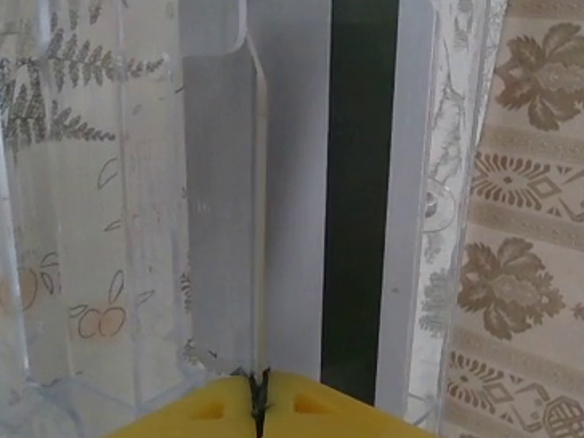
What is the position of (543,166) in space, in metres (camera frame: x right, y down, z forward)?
(0.162, -0.035, 0.414)

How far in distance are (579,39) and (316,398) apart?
384 millimetres

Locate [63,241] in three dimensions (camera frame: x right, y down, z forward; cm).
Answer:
(-6.5, 0.6, 17.3)

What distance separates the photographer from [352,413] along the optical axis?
0.261 feet

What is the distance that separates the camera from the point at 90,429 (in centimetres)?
20.1

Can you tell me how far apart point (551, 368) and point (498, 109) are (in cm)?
17.1

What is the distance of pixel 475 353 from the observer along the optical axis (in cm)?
44.8

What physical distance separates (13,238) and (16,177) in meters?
0.02

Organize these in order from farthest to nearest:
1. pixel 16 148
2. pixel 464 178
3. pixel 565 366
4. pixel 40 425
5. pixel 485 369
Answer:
pixel 485 369 → pixel 565 366 → pixel 464 178 → pixel 40 425 → pixel 16 148

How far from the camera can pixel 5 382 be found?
0.562ft

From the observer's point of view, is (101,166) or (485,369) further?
(485,369)

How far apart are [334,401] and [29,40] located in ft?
0.39

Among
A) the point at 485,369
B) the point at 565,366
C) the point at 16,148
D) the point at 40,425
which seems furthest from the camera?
the point at 485,369

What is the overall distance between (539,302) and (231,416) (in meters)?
0.38

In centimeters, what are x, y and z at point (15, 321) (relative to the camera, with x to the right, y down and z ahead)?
(-7.6, 2.8, 16.8)

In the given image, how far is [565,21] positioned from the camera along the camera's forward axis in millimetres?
401

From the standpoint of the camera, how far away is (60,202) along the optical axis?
169 millimetres

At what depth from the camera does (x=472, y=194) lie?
44.4 centimetres

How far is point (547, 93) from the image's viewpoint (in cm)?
41.0

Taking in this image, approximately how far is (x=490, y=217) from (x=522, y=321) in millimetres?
71

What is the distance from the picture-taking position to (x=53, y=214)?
169 millimetres

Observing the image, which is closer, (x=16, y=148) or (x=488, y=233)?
(x=16, y=148)
